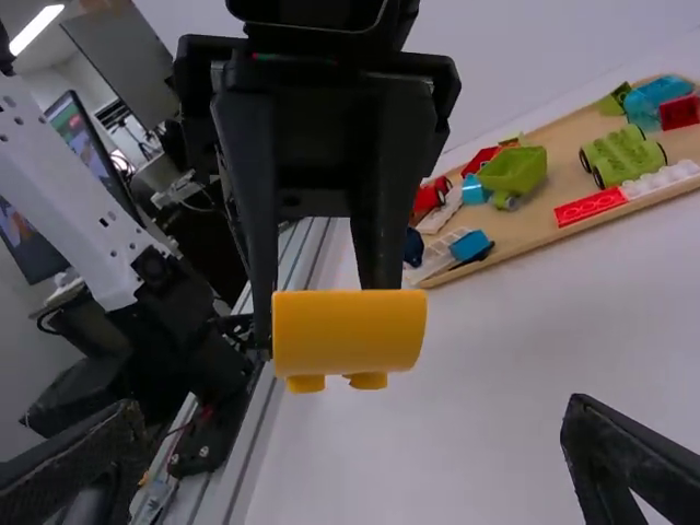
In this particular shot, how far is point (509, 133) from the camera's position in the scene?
2.269ft

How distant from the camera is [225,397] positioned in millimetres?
457

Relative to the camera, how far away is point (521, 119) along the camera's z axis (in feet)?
2.34

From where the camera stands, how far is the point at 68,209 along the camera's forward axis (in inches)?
13.27

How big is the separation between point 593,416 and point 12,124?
0.40m

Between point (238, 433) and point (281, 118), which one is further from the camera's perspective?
point (238, 433)

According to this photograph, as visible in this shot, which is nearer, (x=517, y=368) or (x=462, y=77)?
(x=517, y=368)

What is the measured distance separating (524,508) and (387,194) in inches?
9.33

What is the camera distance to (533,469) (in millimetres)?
281

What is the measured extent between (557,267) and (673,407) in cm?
17.2

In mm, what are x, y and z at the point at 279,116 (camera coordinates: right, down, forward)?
(-25, -52, 148)

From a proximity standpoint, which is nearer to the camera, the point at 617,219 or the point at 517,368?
the point at 517,368

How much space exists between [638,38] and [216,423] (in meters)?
0.79

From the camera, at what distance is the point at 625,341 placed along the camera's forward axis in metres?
0.32

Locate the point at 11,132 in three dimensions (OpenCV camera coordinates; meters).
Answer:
(-0.249, -0.099, 0.311)

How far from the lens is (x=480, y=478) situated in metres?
0.29

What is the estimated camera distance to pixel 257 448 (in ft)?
1.40
